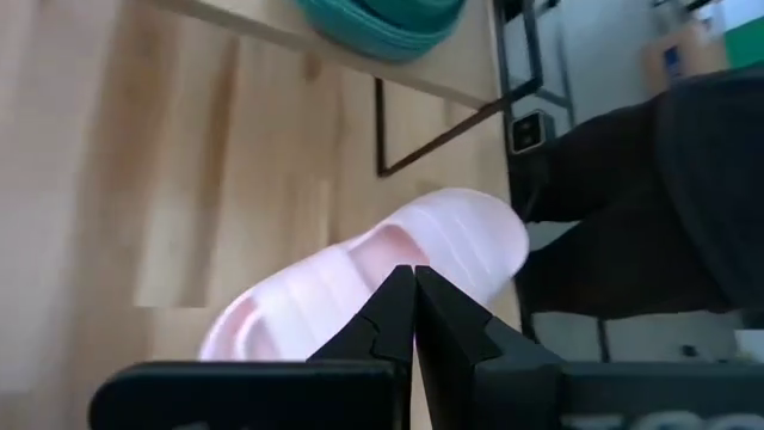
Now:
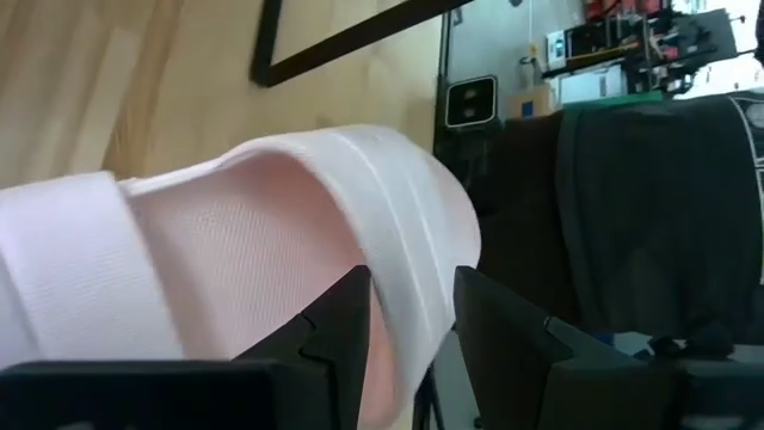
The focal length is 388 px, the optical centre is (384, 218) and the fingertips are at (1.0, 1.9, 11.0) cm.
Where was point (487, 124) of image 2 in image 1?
[542, 146]
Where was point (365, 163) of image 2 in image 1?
[430, 220]
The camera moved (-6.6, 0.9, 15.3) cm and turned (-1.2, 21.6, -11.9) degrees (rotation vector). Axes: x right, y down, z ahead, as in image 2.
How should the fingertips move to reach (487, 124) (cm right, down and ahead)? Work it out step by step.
Same point in image 1: (542, 146)
Lens distortion: small
Without the rotation = (542, 146) rotated by (1.2, -21.6, 11.9) degrees = (400, 161)
Parallax in x = 400 - 487 = -87 px
Pixels from centre = 400 - 384 = 16 px
Depth = (focal length * move right - pixels from centre * move ahead) / parallax = (388 * (-6.6) - 16 * 15.3) / (-87) = (-2560.8 - 244.8) / (-87) = -2805.6 / (-87) = 32.2 cm
Right of the camera = (x - centre x) * depth / focal length = (487 - 384) * 32.2 / 388 = 8.5 cm
Down from the camera = (y - centre y) * depth / focal length = (124 - 218) * 32.2 / 388 = -7.8 cm
From the fingertips = (right, down, depth) - fingertips = (8.5, -7.8, 32.2) - (1.0, 1.9, 11.0) = (7.5, -9.7, 21.2) cm
Would closing now pinch that exact spot? no
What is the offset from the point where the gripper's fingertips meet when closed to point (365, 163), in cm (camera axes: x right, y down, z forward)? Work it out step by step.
Same point in image 1: (430, 220)
Lens distortion: small
Without the rotation = (430, 220) rotated by (1.2, -21.6, 11.9) degrees = (282, 206)
Parallax in x = 282 - 365 = -83 px
Pixels from centre = 282 - 384 = -102 px
Depth = (focal length * move right - pixels from centre * move ahead) / parallax = (388 * (-6.6) - (-102) * 15.3) / (-83) = (-2560.8 - (-1560.6)) / (-83) = -1000.2 / (-83) = 12.1 cm
Right of the camera = (x - centre x) * depth / focal length = (365 - 384) * 12.1 / 388 = -0.6 cm
Down from the camera = (y - centre y) * depth / focal length = (163 - 218) * 12.1 / 388 = -1.7 cm
From the fingertips = (right, down, depth) - fingertips = (-0.6, -1.7, 12.1) - (1.0, 1.9, 11.0) = (-1.6, -3.6, 1.1) cm
Would closing now pinch that exact spot? no
